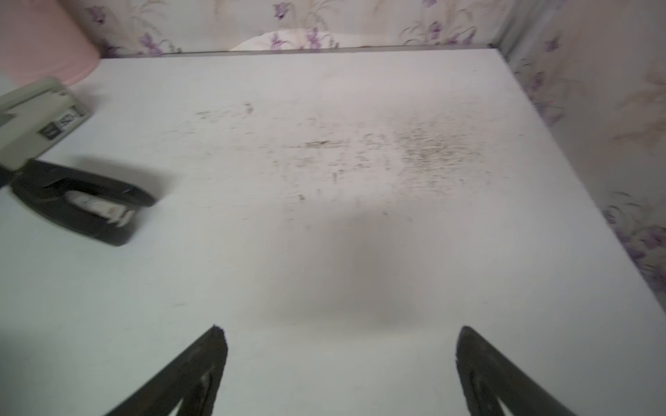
the black stapler height off gripper centerline, wrist view: 0.3cm up
the black stapler left-right relation to gripper: left
